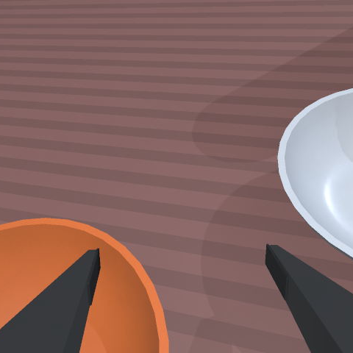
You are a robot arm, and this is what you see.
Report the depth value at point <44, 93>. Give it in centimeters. 27.6
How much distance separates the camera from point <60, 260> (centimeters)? 16.1
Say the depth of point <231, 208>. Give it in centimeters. 19.3
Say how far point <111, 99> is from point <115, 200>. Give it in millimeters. 89
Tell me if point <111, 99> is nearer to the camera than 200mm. no
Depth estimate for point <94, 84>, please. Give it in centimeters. 27.7
